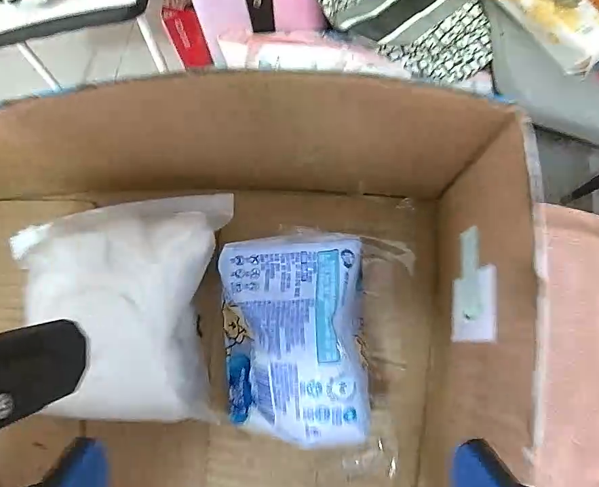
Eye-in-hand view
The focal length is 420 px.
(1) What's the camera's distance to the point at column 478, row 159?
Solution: approx. 175 millimeters
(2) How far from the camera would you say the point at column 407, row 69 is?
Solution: approx. 602 millimeters
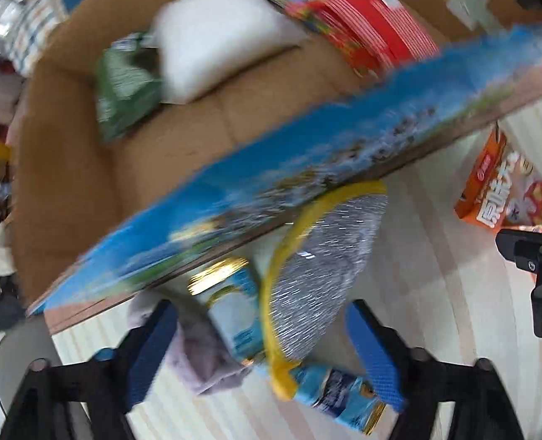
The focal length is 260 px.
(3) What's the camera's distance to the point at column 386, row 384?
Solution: approx. 63 millimeters
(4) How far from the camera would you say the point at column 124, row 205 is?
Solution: approx. 228 millimeters
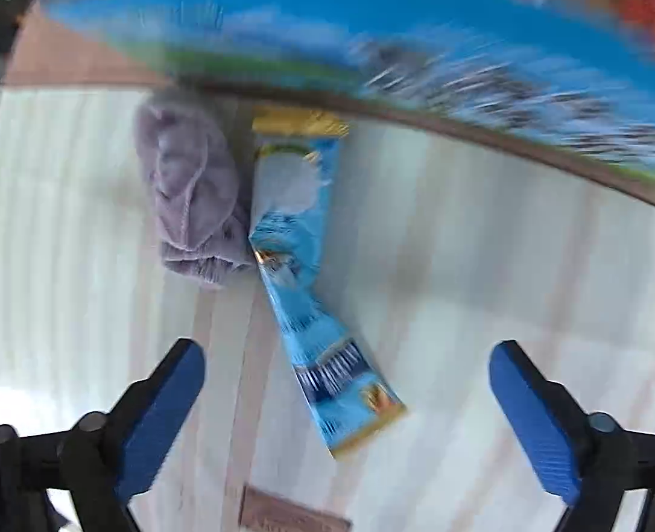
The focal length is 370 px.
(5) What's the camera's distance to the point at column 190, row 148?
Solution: approx. 166 millimeters
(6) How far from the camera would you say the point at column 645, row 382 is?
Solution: approx. 160 millimeters
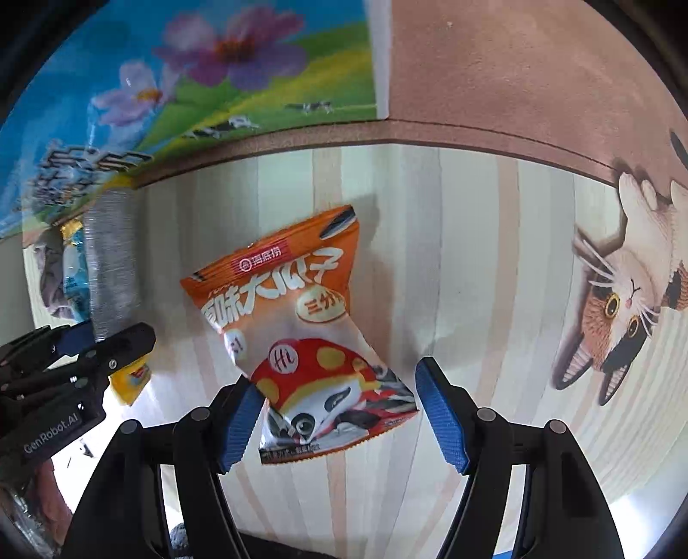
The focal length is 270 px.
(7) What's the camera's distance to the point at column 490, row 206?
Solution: approx. 107 millimeters
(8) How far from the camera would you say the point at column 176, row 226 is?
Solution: approx. 134 millimeters
